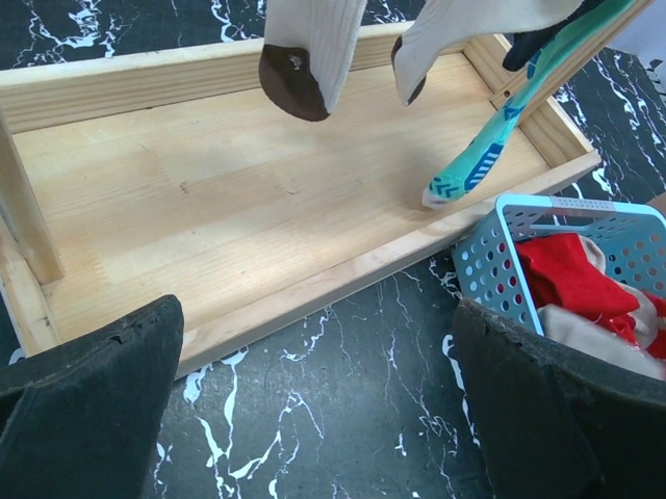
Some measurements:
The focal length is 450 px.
Give a pixel on a wooden tray, and its distance along the optical axis in millimeters.
x=235, y=199, 375 mm
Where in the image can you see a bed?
no bed in view
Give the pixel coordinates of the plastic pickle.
not found
